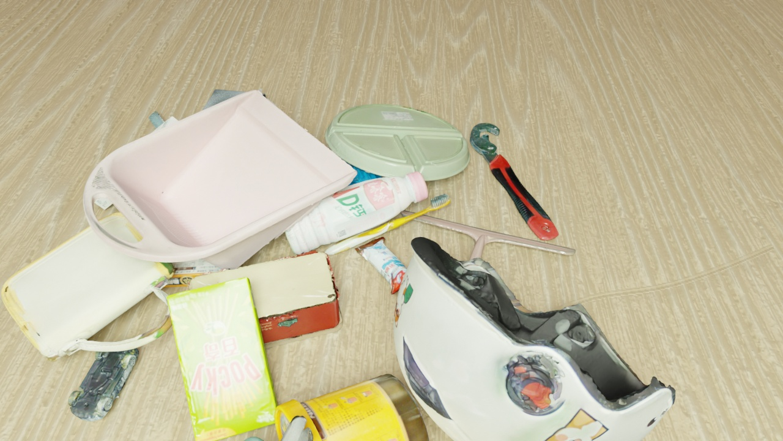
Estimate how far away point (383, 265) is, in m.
0.72
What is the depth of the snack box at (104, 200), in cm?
80.7
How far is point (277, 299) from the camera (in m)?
0.62
